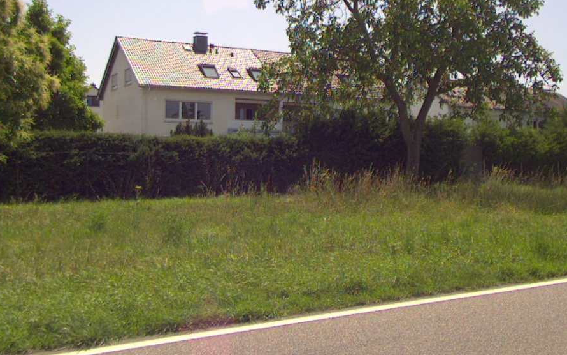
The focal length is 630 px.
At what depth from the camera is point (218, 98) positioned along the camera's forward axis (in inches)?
1946

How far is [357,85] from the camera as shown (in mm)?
19303

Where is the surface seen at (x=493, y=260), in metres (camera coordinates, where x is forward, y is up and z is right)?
(7.83, -0.96, 2.52)

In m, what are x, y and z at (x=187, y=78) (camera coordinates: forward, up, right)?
(47.86, 7.36, -7.47)

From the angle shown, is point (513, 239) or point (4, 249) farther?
point (513, 239)

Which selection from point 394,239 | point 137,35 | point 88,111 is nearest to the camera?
point 394,239

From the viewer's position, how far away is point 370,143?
2218cm

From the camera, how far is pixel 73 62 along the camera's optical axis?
23.4 metres

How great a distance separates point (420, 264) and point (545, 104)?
47.3 ft

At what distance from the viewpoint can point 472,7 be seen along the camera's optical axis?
1934cm

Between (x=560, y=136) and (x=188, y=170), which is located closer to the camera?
(x=188, y=170)

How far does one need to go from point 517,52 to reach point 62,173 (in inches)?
556

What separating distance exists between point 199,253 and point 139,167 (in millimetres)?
10589

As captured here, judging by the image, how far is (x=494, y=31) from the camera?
17.9 metres

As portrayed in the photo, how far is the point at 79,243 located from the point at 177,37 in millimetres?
47387

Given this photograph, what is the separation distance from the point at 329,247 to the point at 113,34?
46.4m

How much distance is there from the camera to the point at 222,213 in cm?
1091

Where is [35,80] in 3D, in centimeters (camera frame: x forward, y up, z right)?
(1268, 193, -518)

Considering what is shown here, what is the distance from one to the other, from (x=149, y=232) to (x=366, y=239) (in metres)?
3.11

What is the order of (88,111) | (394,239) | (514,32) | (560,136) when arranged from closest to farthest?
(394,239), (514,32), (88,111), (560,136)

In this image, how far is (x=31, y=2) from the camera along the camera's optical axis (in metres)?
21.6

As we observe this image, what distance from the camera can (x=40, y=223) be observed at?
346 inches

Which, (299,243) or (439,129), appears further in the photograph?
(439,129)
